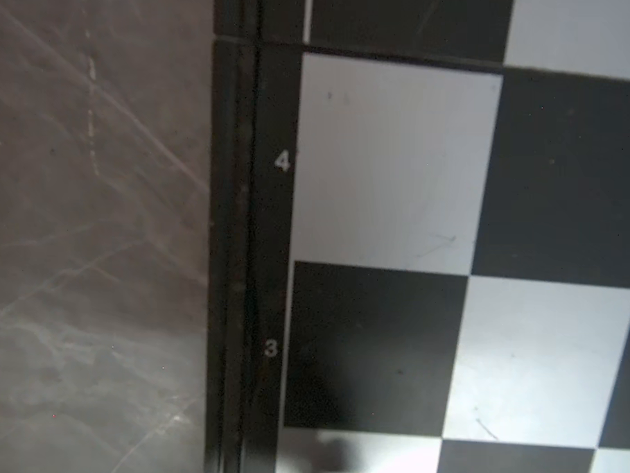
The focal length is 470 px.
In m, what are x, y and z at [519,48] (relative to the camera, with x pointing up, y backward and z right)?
(0.031, -0.083, 0.037)

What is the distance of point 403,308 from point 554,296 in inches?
1.23

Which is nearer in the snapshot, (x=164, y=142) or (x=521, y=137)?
(x=521, y=137)

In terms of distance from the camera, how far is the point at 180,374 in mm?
121

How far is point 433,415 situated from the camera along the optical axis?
9.9 centimetres

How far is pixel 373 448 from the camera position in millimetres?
101

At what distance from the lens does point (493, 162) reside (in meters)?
0.087

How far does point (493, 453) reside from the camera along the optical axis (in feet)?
0.332

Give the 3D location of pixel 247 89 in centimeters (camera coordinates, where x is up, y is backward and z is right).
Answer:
(2.4, -8.4, -1.2)

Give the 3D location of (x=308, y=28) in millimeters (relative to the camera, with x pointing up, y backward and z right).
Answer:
(34, -83, -1)

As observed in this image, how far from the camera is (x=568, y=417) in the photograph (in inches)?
3.90

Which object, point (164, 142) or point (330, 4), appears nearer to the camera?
point (330, 4)

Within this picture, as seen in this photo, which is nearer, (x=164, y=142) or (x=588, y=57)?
(x=588, y=57)

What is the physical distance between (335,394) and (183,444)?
5.2 cm

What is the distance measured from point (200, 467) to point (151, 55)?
98 mm

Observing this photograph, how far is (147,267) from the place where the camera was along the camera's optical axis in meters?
0.114

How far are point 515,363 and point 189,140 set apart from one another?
0.279 feet

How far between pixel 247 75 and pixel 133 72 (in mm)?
35

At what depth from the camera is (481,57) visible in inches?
3.27

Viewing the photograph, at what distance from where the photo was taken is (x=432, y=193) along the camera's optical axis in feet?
0.291

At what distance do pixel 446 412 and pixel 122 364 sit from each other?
80 mm
